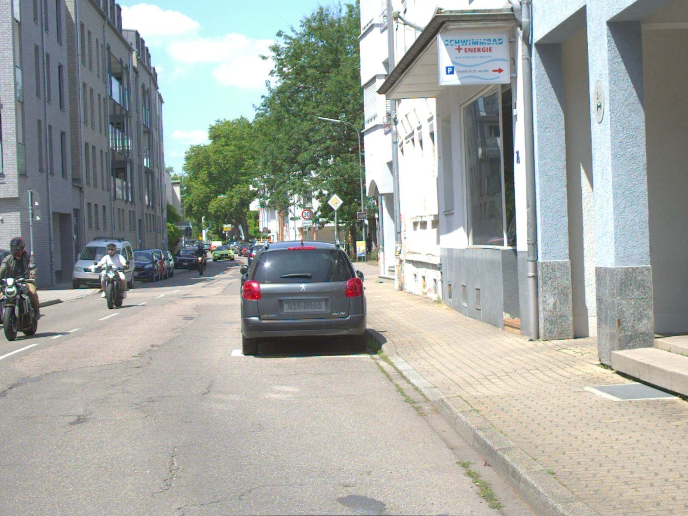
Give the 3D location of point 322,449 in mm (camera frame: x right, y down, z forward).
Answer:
(-159, 1424, 11064)

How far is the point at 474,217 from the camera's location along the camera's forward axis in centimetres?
2451

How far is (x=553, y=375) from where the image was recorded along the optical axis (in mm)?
15130

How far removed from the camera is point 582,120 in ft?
59.9

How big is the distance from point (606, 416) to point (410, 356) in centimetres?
748

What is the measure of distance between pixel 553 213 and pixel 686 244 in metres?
1.80

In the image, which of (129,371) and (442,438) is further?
(129,371)

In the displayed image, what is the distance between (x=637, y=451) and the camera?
967 cm

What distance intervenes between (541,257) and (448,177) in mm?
11926

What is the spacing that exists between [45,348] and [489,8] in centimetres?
838

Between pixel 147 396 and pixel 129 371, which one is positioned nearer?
pixel 147 396

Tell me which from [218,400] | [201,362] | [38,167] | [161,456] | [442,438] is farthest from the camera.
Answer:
[38,167]

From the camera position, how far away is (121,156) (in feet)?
261

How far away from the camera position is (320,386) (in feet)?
51.5

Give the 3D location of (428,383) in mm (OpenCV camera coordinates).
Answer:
(897, 1331, 15742)

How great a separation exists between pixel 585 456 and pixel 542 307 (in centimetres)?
860

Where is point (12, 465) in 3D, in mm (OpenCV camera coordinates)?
(-2316, 1440, 10276)

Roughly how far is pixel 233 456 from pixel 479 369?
603 cm

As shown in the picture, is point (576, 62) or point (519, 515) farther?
point (576, 62)

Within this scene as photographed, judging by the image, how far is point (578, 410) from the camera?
11.9 meters

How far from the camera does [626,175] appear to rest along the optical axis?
14.2m

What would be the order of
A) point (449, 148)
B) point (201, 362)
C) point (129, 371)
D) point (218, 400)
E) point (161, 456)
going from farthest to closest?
point (449, 148) → point (201, 362) → point (129, 371) → point (218, 400) → point (161, 456)

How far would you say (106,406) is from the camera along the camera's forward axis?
1391 centimetres
